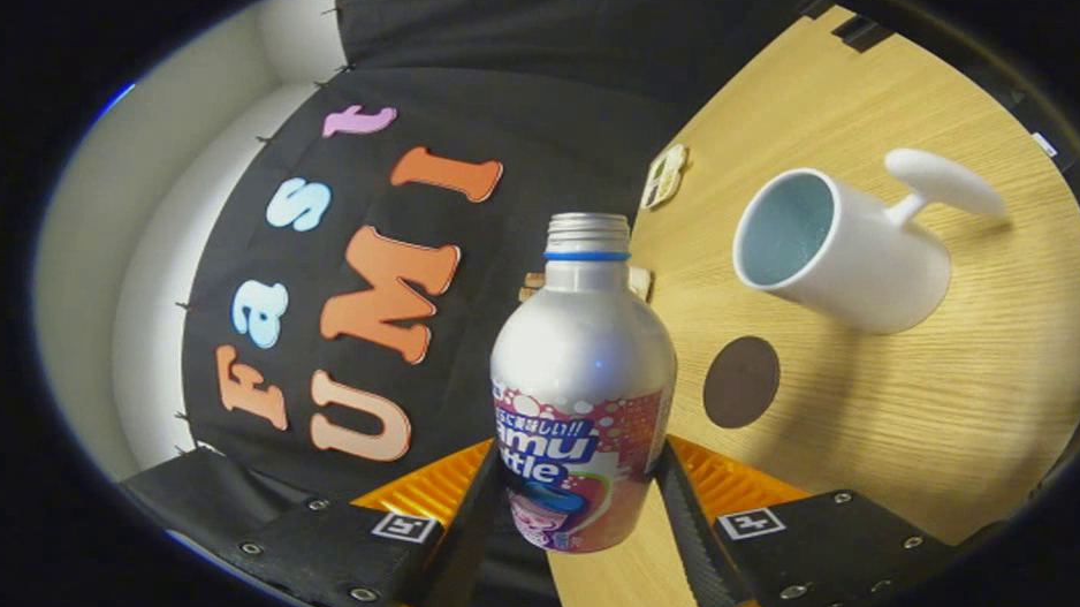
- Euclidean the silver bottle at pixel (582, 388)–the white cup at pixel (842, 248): 10.9 centimetres
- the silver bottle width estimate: 5.6 centimetres
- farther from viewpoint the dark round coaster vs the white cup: the dark round coaster
